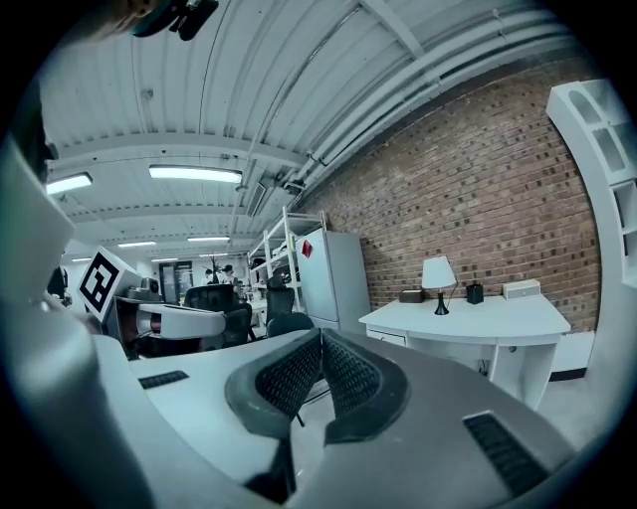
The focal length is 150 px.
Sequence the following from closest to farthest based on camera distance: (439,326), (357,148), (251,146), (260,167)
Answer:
(439,326) → (251,146) → (357,148) → (260,167)

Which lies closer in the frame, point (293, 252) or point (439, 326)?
point (439, 326)

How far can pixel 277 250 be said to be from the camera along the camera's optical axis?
7.291ft

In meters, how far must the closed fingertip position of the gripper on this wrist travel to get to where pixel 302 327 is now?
1.36

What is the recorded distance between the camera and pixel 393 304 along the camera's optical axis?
1252 millimetres

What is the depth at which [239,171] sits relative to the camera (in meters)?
1.64

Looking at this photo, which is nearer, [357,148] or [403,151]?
[403,151]

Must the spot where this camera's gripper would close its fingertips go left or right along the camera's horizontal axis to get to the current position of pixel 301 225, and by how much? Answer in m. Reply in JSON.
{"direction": "left", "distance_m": 0.293}

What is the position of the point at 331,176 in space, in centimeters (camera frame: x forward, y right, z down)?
(205.2, 13.9, -116.1)

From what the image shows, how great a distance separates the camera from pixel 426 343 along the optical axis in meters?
0.94

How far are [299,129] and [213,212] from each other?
2.54 m

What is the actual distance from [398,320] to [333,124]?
2192mm

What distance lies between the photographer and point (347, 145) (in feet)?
4.88

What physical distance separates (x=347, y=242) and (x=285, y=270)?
1206 millimetres

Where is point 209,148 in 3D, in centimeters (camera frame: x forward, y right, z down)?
(127.8, -131.6, -124.5)

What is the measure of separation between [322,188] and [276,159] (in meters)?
0.82

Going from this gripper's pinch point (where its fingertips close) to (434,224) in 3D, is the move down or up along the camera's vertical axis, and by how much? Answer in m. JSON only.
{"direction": "up", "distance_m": 0.316}

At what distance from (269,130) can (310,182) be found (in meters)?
0.91

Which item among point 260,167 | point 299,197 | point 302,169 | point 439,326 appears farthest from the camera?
point 299,197

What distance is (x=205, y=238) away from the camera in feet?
11.78

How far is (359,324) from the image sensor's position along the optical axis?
1434 millimetres

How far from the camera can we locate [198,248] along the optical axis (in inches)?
164.75

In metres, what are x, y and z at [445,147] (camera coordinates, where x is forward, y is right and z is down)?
(0.890, 1.043, -0.915)

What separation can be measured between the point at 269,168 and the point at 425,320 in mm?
2765

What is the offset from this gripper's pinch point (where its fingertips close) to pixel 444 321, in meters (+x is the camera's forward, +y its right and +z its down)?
(0.574, 0.709, 0.331)

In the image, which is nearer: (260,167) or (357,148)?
(357,148)

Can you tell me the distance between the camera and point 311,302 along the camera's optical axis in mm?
1516
